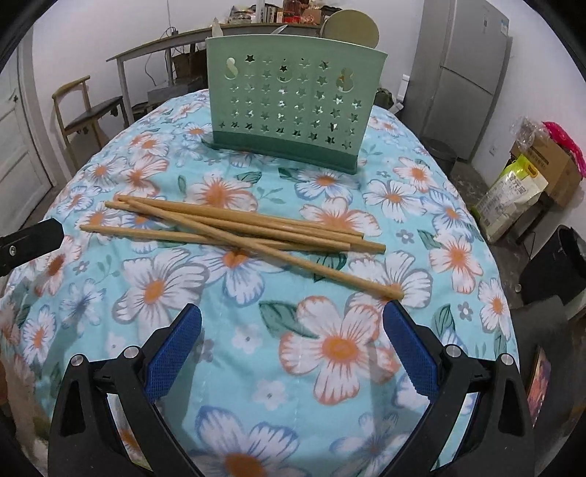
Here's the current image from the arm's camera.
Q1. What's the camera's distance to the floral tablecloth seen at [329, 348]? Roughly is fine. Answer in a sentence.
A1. The floral tablecloth seen at [329, 348] is at a depth of 12 centimetres.

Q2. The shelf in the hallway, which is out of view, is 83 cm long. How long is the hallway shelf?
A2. The hallway shelf is 83 cm long.

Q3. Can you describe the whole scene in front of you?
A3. I'm looking at a table covered with a light blue floral cloth, with several thin wooden sticks lying across one another in the middle and a green perforated basket behind them. My black gripper fingers with blue pads reach in from the bottom of the view. Further back there's a wooden chair, another table, a tall grey cabinet or fridge and some bags and a cardboard box.

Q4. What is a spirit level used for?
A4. A spirit level is used to check whether a surface is perfectly horizontal or vertical.

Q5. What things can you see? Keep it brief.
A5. I can see wooden sticks, a green basket, a floral tablecloth, a wooden chair, a tall grey appliance or cabinet, a cardboard box and some bags.

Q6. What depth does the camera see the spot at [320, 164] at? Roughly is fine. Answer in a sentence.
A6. The camera is separated from the spot at [320, 164] by 24 centimetres.

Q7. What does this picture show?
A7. It shows my gripper over a flowery table where a loose pile of wooden sticks lies in front of a green basket.

